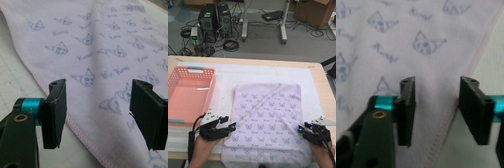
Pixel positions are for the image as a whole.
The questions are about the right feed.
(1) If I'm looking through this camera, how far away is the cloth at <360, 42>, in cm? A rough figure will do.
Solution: 15 cm
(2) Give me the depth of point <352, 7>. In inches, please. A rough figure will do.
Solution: 7 in
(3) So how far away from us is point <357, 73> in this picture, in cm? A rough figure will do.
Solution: 13 cm
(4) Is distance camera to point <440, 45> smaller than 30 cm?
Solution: yep
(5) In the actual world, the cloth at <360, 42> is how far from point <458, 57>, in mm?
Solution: 93 mm
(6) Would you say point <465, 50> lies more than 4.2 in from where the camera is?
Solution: yep
